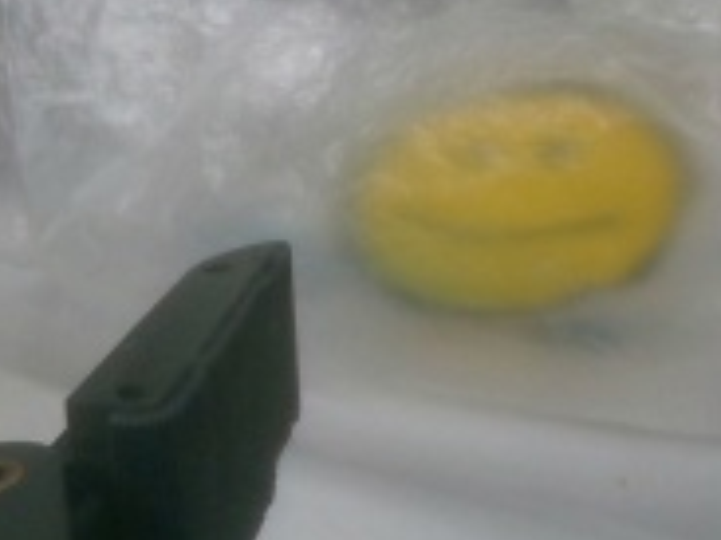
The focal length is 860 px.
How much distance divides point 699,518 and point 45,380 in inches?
8.68

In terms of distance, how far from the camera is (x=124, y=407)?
0.072 metres

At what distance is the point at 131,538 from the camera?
0.073 metres

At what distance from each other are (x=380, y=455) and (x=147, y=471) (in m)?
0.199

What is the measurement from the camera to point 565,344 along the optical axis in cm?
27.1

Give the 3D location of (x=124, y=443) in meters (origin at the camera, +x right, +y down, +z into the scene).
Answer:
(-0.018, 0.013, 0.070)

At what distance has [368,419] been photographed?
0.901 feet

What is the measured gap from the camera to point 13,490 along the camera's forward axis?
2.71 inches

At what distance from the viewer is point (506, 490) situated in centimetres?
24.9

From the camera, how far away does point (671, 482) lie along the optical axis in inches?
9.62

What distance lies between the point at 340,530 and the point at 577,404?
8.1 cm

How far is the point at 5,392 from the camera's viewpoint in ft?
1.017

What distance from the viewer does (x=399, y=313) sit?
0.286 m

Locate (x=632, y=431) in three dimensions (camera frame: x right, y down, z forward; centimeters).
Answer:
(8.4, 5.0, 25.7)

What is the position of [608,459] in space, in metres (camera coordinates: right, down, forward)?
(0.075, 0.057, 0.252)
